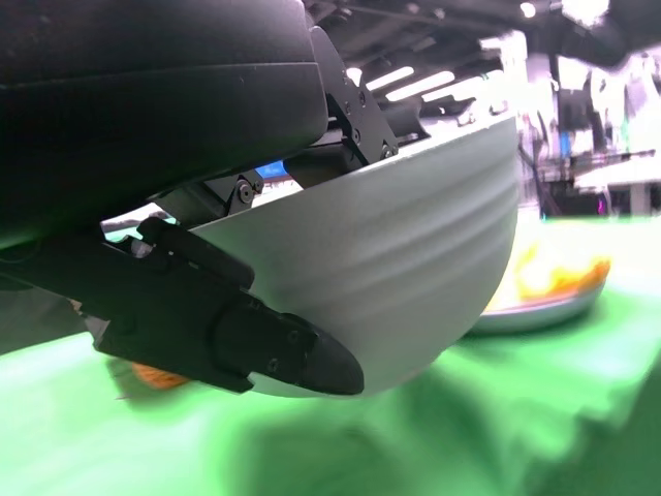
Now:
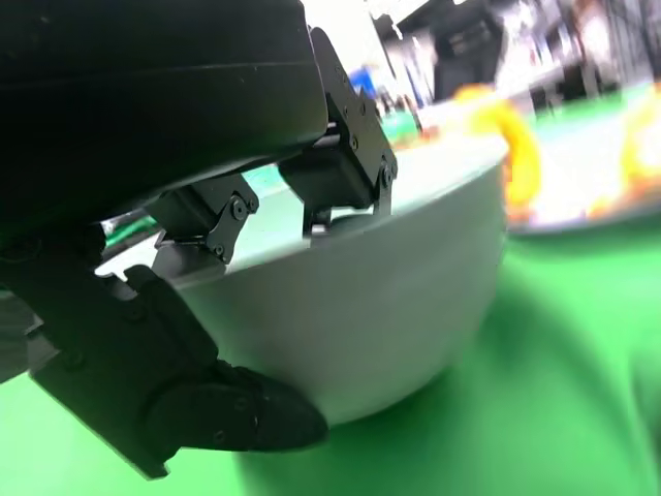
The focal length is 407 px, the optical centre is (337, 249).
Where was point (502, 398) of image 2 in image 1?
[412, 438]
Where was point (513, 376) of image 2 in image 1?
[422, 421]
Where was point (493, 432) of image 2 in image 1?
[403, 465]
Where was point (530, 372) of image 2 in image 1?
[435, 419]
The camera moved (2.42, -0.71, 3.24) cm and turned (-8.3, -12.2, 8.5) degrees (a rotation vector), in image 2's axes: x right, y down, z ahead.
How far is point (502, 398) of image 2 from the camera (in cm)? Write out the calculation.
Match in image 1: (412, 438)
Lens distortion: small
With the camera's turn undone = (412, 438) rotated by (8.3, 12.2, -8.5) degrees = (524, 361)
Parallax in y = 361 - 398 = -37 px
Pixels from centre = 361 - 249 = 112 px
Depth = (focal length * move down - pixels from centre * move ahead) / parallax = (407 * (-0.71) - 112 * 3.24) / (-37) = (-288.97 - 362.88) / (-37) = -651.85 / (-37) = 17.6 cm
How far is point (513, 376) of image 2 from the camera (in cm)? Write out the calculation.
Match in image 1: (422, 421)
Lens distortion: small
With the camera's turn undone = (422, 421) rotated by (8.3, 12.2, -8.5) degrees = (533, 344)
Parallax in y = 344 - 376 = -32 px
Pixels from centre = 344 - 249 = 95 px
Depth = (focal length * move down - pixels from centre * move ahead) / parallax = (407 * (-0.71) - 95 * 3.24) / (-32) = (-288.97 - 307.8) / (-32) = -596.77 / (-32) = 18.6 cm
